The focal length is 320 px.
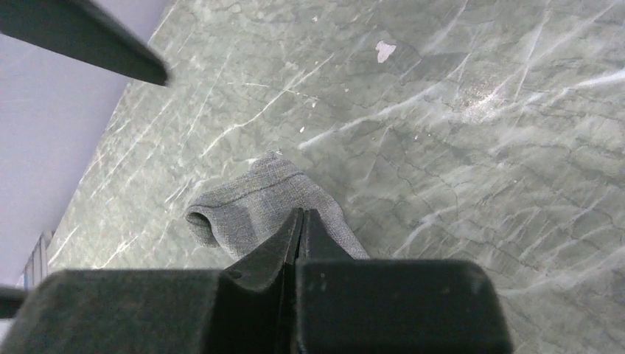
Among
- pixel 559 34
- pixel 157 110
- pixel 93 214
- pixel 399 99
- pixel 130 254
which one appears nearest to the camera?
pixel 559 34

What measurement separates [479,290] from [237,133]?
213 mm

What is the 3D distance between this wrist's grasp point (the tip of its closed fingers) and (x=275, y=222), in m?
0.02

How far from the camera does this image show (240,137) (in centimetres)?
22.4

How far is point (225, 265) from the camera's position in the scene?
0.666 ft

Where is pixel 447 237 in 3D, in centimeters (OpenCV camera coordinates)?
(5.1, 2.4, 12.5)

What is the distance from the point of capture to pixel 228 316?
0.04 meters

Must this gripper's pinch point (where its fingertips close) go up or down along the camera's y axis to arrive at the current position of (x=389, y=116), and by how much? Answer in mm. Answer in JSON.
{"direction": "up", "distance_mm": 47}

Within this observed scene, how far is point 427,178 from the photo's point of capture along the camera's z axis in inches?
5.33

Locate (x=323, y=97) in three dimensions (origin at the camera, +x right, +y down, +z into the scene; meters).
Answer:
(0.003, -0.045, 0.183)

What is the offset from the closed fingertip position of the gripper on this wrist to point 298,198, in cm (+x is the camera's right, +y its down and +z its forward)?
(-0.4, -0.7, 1.1)

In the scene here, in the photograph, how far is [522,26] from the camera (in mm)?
125

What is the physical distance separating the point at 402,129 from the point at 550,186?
0.06 meters

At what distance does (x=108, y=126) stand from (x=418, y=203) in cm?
41.7

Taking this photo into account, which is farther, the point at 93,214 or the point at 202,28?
the point at 93,214

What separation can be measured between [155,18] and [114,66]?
32.1 centimetres

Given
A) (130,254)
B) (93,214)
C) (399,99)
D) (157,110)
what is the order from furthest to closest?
1. (93,214)
2. (157,110)
3. (130,254)
4. (399,99)

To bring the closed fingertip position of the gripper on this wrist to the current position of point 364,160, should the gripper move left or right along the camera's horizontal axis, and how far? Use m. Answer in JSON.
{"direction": "right", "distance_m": 0.028}

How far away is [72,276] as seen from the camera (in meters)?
0.03

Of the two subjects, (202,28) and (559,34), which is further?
(202,28)

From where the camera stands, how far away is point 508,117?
0.12m

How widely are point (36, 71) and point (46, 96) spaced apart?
30 millimetres

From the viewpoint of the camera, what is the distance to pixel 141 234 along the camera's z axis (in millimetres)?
283

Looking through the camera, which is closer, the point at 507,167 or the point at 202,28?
the point at 507,167

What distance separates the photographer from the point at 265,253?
0.09 m

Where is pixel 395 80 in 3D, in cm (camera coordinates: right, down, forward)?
(3.8, -4.7, 15.6)

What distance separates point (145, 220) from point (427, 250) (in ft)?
0.83
